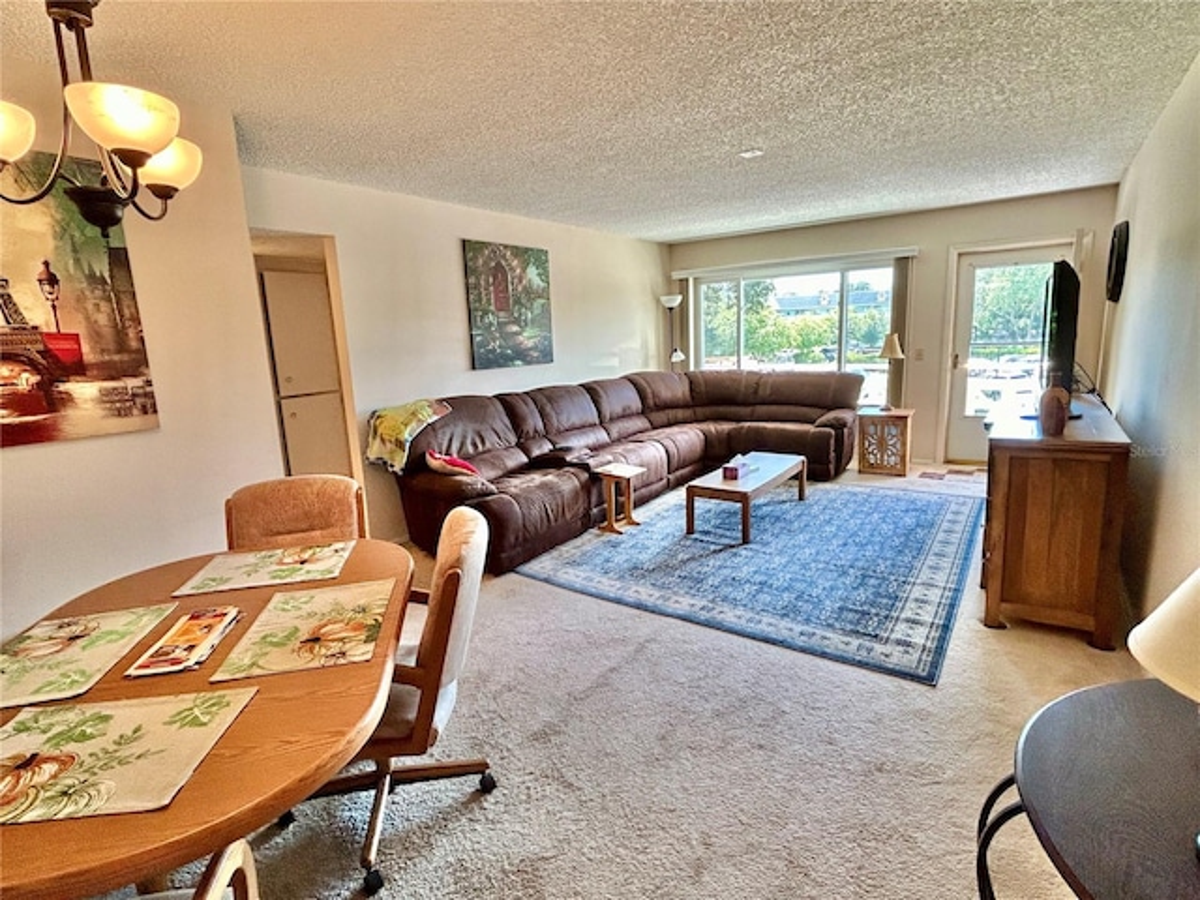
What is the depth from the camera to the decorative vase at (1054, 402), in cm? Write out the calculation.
Opposite edges: (1055, 376), (1053, 437)
Actual span across the view ≈ 26.1 cm
Span in the image = √((1055 - 1053)² + (437 - 376)²) = 61 px
Focal length ≈ 590 px
Distance from the camera = focal length · actual span / span in the image = 590 · 26.1 / 61 = 252.4 cm
